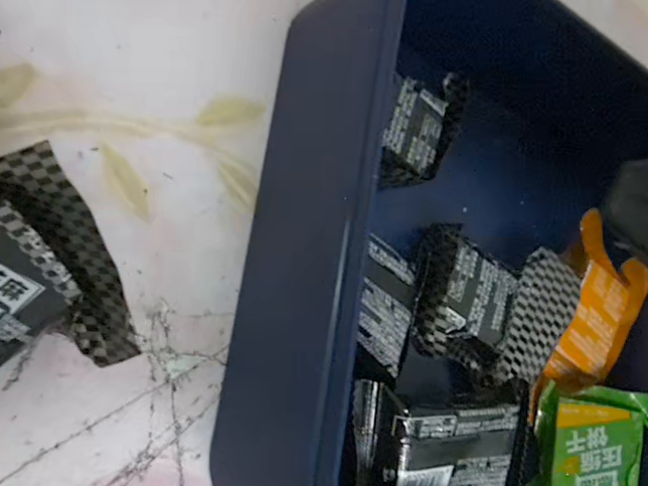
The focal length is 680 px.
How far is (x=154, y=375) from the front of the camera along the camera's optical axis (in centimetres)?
20.5

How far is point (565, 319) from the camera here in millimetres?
295

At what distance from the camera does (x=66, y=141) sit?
0.649 ft

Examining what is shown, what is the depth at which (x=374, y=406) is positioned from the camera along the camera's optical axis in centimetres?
23.0

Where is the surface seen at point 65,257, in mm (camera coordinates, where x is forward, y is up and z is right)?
(177, -4, -71)

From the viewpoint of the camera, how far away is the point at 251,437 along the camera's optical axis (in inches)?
7.79

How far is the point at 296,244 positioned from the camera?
0.691ft

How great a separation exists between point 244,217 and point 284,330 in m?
0.049

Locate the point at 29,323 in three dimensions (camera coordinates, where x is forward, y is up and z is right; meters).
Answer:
(0.164, -0.019, -0.076)

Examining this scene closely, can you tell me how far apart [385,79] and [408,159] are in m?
0.058

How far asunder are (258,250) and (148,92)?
6.0 cm

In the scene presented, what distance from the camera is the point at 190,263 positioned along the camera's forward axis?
0.219m

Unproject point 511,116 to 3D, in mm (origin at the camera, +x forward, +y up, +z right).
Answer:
(329, 52, 81)

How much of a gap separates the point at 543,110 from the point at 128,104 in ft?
0.631

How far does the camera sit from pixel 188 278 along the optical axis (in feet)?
0.713

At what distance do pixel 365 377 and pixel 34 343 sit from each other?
120mm

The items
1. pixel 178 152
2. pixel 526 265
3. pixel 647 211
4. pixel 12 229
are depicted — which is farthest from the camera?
pixel 526 265

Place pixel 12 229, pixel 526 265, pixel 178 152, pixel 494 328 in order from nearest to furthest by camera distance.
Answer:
pixel 12 229, pixel 178 152, pixel 494 328, pixel 526 265

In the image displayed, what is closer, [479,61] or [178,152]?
[178,152]

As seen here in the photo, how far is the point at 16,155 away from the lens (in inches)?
6.51

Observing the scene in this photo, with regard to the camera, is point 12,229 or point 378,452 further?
point 378,452

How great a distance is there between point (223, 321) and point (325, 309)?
0.049 metres
